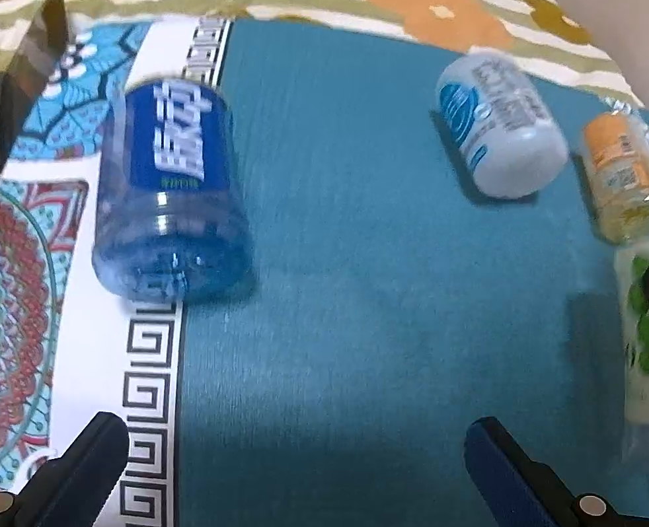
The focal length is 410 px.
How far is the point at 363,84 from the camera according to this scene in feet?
0.851

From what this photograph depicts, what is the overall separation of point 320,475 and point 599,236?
0.243 m

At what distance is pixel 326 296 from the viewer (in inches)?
7.61

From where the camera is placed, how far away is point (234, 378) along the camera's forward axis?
171mm

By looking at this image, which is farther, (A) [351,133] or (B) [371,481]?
(A) [351,133]

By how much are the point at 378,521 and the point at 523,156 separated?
0.635ft

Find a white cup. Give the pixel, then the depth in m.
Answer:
(500,123), 0.193 m

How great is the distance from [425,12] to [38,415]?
2.622 ft

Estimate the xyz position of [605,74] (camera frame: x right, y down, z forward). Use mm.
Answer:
(596, -413, 644)

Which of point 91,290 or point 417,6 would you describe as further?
point 417,6

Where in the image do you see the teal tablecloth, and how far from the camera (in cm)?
[368,327], 19.0 cm

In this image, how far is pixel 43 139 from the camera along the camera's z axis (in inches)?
8.01

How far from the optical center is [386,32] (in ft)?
1.946

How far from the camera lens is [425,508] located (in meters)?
0.158

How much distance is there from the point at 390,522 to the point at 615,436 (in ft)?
0.506

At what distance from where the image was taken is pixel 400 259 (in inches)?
8.20

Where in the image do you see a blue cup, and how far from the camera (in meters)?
(173,189), 0.137 meters

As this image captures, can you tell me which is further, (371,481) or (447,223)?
(447,223)

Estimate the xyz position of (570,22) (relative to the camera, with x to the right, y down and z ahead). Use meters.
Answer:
(0.630, -0.629, 0.763)

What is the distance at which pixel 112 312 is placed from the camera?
172mm

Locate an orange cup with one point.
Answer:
(626, 182)
